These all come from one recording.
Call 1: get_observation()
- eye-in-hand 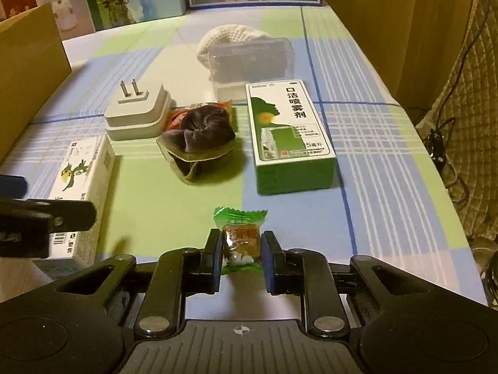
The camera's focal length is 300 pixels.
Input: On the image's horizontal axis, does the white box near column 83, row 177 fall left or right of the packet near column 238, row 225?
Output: Left
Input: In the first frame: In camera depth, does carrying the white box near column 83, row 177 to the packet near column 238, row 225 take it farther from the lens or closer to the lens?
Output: Closer
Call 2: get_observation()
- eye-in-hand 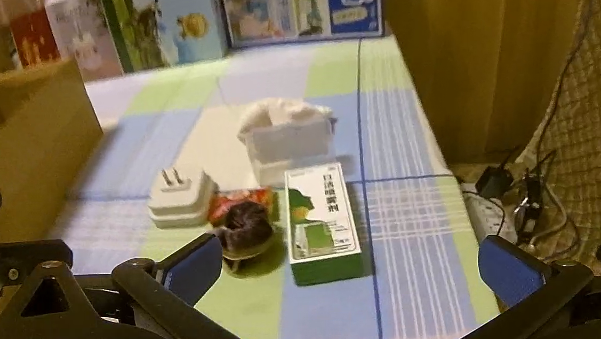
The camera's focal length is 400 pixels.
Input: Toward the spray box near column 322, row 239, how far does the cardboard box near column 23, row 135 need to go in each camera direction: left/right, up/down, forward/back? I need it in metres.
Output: Right: 0.33 meters / down: 0.08 meters / back: 0.02 meters
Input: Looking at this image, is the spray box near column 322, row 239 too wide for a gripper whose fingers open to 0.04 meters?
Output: Yep
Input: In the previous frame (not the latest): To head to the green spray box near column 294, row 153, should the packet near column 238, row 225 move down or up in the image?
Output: Up
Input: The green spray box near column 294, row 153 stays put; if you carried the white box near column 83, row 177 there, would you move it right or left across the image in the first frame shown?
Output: Right
